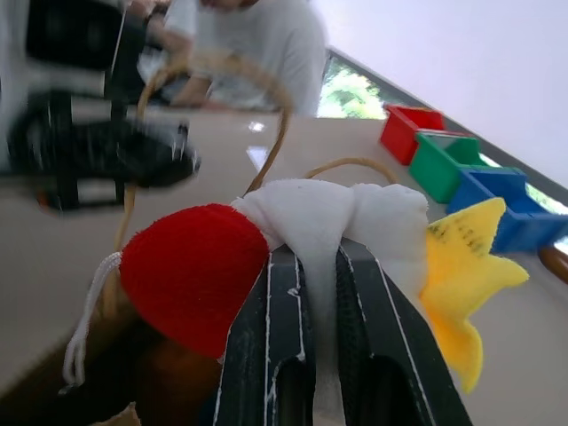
Prompt: What is the distance between the camera and the spot at x=487, y=248, in centimeters? A rough figure will do.
Response: 10

Prompt: Distance from the spot at x=116, y=193 to the spot at x=389, y=143, in centimeters? A rough figure will do.
Response: 62

Prompt: what is distance of the spot at x=389, y=143 to the camera
Answer in centimeters. A rough figure will do.
Response: 69

Prompt: Tell me: the spot at x=248, y=15 or the spot at x=410, y=259, which is nearer the camera?
Response: spot at x=410, y=259

